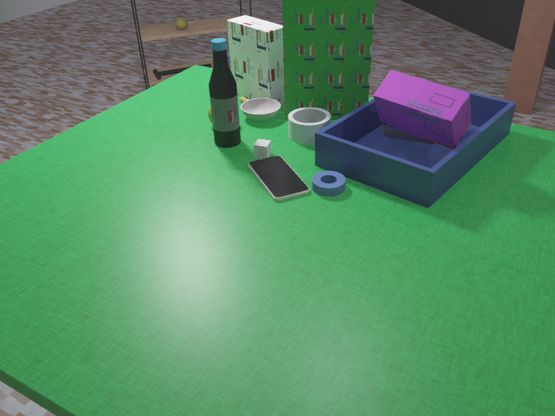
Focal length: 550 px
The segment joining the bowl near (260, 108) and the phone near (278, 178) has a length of 345 millimetres.
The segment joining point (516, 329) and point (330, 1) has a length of 768 millimetres.
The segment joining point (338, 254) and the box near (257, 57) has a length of 649 millimetres.
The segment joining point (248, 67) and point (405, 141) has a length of 450 millimetres.
